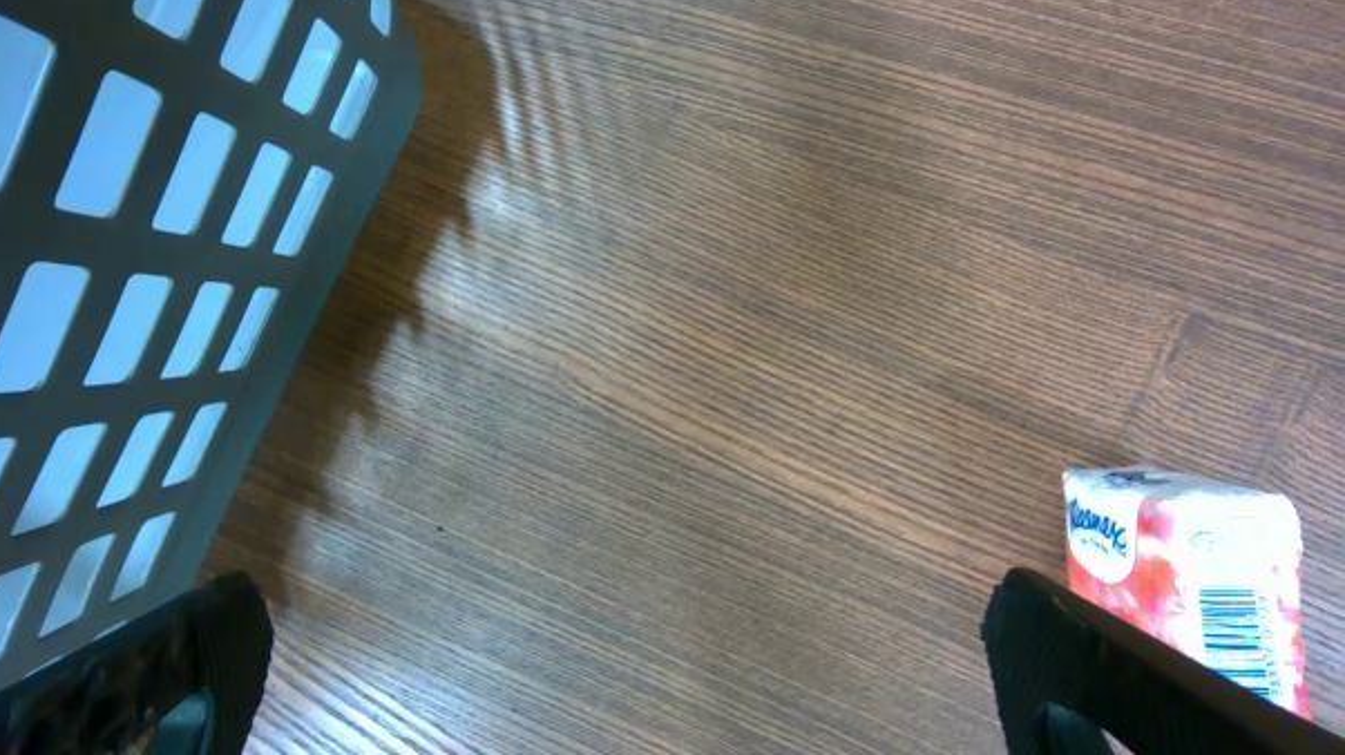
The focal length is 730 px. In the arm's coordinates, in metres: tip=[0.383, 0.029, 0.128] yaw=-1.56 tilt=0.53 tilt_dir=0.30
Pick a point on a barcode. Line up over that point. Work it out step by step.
Barcode: at (1234, 624)
Where the gripper would land: (701, 483)
Error right in the image ≈ 0.122 m
Error up in the image ≈ -0.022 m
Image right, in the arm's axes = (cos(yaw), sin(yaw)) = (cos(-1.56), sin(-1.56)) = (0.011, -1.000)
Image up, in the arm's axes = (-sin(yaw), cos(yaw)) = (1.000, 0.011)
Move = error right · image right + error up · image up = 0.122 · (0.011, -1.000) + (-0.022) · (1.000, 0.011) = (-0.021, -0.122) m
Goal = tip + move = (0.383, 0.029) + (-0.021, -0.122) = (0.362, -0.093) m
Length of the move = √((-0.021)² + (-0.122)²) = 0.124 m
Lined up before moving (within 0.02 m)? 0.124 ≥ 0.02, so no
